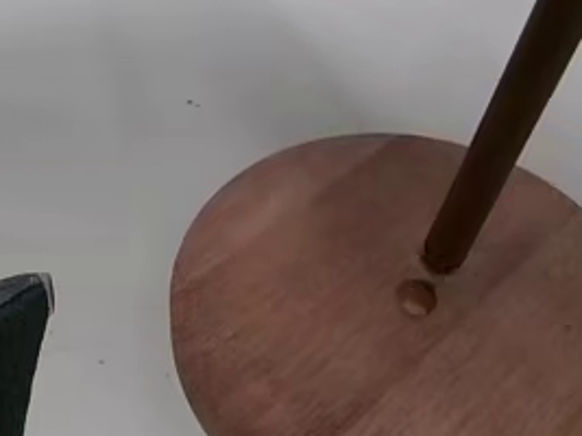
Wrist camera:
The distance from the camera to the spot at (343, 221) is 26.2 cm.
Seen from the camera, the spot at (332, 310) lies at a depth of 23.9 cm.
The range from the camera to the spot at (221, 249) is 24.9 cm.
The spot at (546, 369) and the spot at (376, 129) differ in depth, and the closer of them is the spot at (546, 369).
Measured point to point, the spot at (376, 129) and the spot at (343, 221) are 5.6 cm apart.
Measured point to point, the spot at (221, 249) and the spot at (310, 341) are 3.9 cm apart.
The spot at (314, 434) is at a depth of 21.2 cm.
The distance between the lens and the spot at (310, 341) is 23.1 cm.
